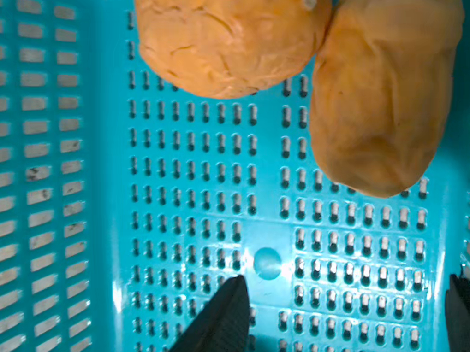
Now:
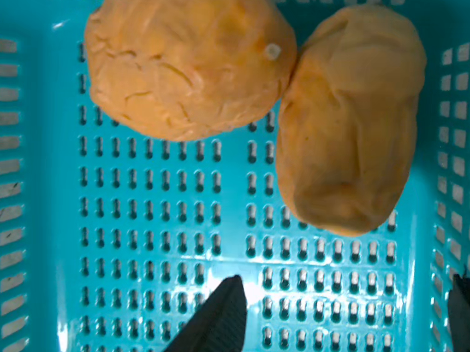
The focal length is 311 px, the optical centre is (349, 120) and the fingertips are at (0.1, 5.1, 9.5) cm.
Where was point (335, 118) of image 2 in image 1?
[370, 69]
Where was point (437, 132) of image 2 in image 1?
out of view
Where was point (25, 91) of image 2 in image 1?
[83, 56]
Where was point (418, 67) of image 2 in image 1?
[455, 19]
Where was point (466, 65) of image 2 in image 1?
out of view
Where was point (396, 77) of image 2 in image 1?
[433, 28]
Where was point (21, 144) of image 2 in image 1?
[80, 105]
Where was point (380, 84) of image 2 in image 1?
[416, 34]
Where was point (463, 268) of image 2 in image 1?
out of view
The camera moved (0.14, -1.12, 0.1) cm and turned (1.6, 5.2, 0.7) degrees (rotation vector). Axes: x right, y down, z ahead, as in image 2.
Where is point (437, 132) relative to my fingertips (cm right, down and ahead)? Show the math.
Match in image 1: out of view, so can't triangulate
Estimated depth ≈ 15.0 cm
Right of the camera = (x − centre x) × depth / focal length = (437 − 349) × 15.0 / 311 = 4.2 cm
Down from the camera = (y − centre y) × depth / focal length = (132 − 120) × 15.0 / 311 = 0.6 cm
Offset = (right, down, depth) − fingertips = (4.2, 0.6, 15.0) − (0.1, 5.1, 9.5) = (4.1, -4.5, 5.5) cm
If I closed now, would that point be between the fingertips? no
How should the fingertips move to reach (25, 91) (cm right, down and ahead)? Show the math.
Match in image 1: (83, 56)
Lens distortion: small, but non-square pixels can throw off triangulation
Estimated depth ≈ 15.4 cm
Right of the camera = (x − centre x) × depth / focal length = (25 − 349) × 15.4 / 311 = -16.0 cm
Down from the camera = (y − centre y) × depth / focal length = (91 − 120) × 15.4 / 311 = -1.4 cm
Offset = (right, down, depth) − fingertips = (-16.0, -1.4, 15.4) − (0.1, 5.1, 9.5) = (-16.1, -6.5, 5.9) cm
If I closed now, would that point be between the fingertips? no
